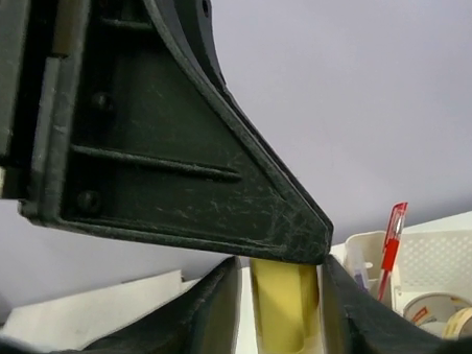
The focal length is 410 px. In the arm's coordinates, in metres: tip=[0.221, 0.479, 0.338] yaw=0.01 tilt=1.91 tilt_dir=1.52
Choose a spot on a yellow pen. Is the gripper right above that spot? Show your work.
Yellow pen: at (285, 287)
Where the gripper would land: (278, 265)
Offset right in the picture ≈ 0.003 m
Offset up in the picture ≈ -0.016 m
Picture right, in the arm's axes = (cos(yaw), sin(yaw)) = (cos(0.01), sin(0.01)) = (1.000, 0.010)
Picture up, in the arm's axes = (-sin(yaw), cos(yaw)) = (-0.010, 1.000)
Move = offset right × picture right + offset up × picture up = 0.003 × (1.000, 0.010) + (-0.016) × (-0.010, 1.000) = (0.003, -0.016) m
Target = tip + move = (0.221, 0.479) + (0.003, -0.016) = (0.224, 0.463) m
Length of the move = √(0.003² + (-0.016)²) = 0.016 m
Lined up (within 0.02 m)? 0.016 < 0.02, so yes
